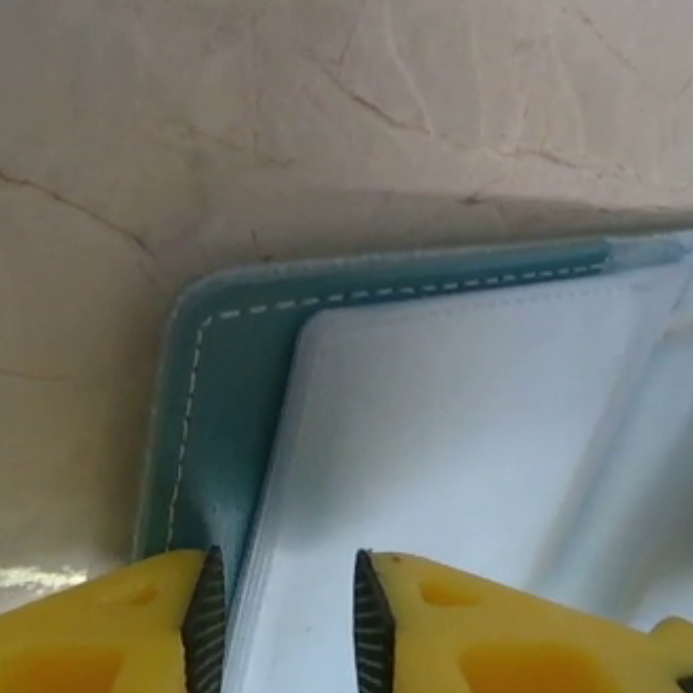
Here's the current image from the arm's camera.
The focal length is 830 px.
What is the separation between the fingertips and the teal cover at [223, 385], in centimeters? It's 2.9 cm.
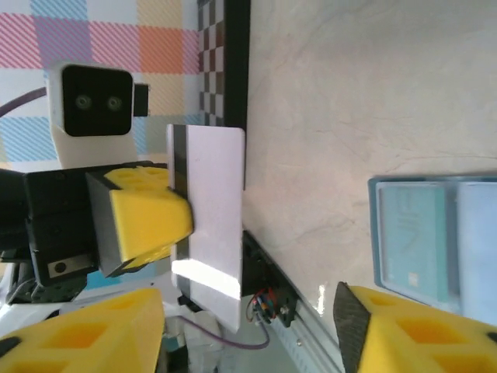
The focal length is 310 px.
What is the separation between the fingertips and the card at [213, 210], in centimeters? It's 4.8 cm.
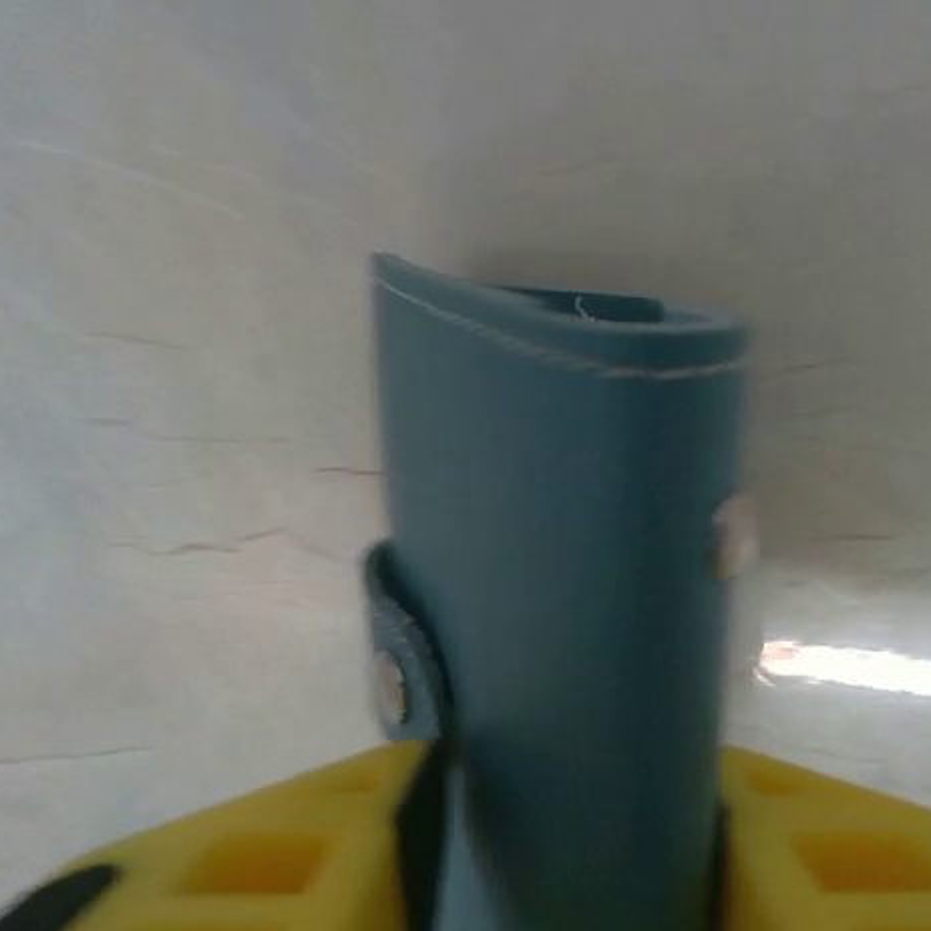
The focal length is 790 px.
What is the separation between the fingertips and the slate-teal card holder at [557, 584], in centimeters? It's 2.5 cm.
